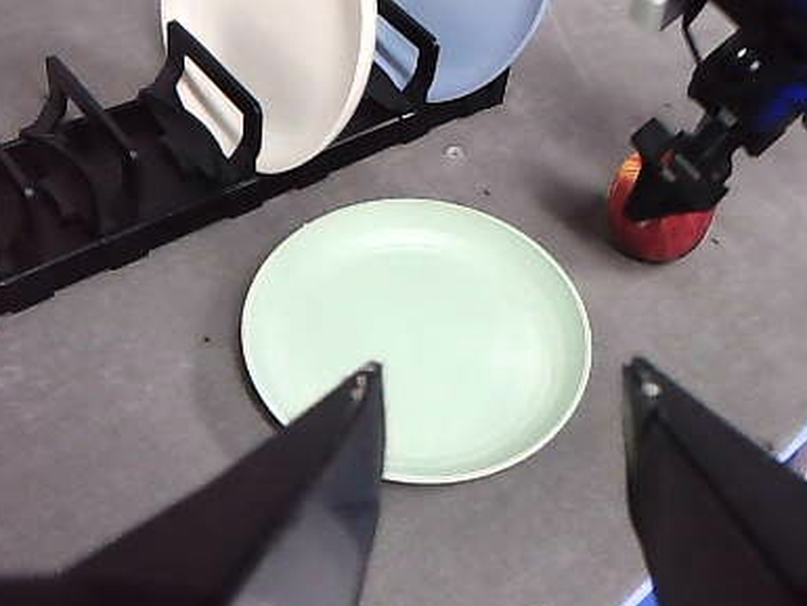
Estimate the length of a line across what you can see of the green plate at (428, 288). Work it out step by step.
Real size ≈ 19.9 cm
Opposite edges: (269, 256), (569, 415)
Size in the image = √((569 − 269)² + (415 − 256)²) = 340 px
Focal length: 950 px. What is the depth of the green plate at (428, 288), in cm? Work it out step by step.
Distance = focal length × real size ÷ size in the image = 950 × 19.9 ÷ 340 = 55.6 cm
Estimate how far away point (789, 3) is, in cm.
48.8
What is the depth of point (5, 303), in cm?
52.6
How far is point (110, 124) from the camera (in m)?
0.551
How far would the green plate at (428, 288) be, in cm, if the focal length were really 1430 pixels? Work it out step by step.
Distance = focal length × real size ÷ size in the image = 1430 × 19.9 ÷ 340 = 83.7 cm
